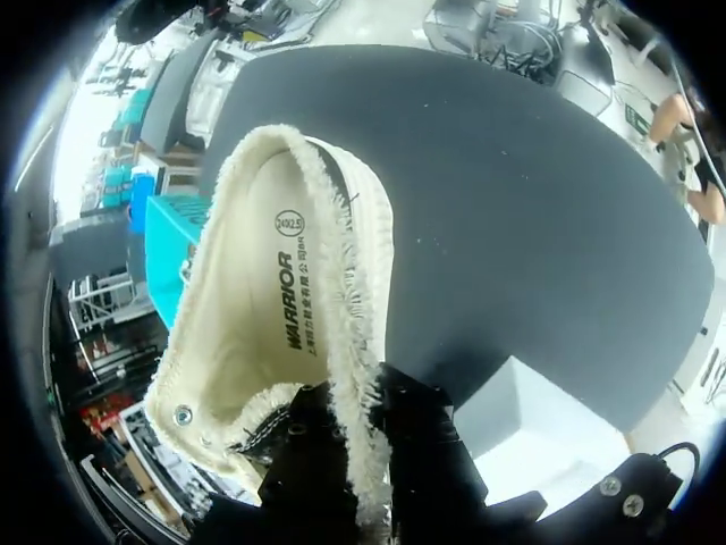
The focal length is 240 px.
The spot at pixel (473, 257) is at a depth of 27.4 centimeters.
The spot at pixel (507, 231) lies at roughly 24.9 centimeters from the camera.
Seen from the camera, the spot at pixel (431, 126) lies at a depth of 25.5 centimeters.
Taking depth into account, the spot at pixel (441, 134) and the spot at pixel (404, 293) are 21.7 centimeters apart.
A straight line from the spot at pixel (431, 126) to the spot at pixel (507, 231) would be 16.2 centimeters long.
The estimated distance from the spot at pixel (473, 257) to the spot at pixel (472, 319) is 8.1 centimeters.
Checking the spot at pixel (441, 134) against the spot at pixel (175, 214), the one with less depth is the spot at pixel (441, 134).
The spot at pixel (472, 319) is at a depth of 28.9 centimeters.
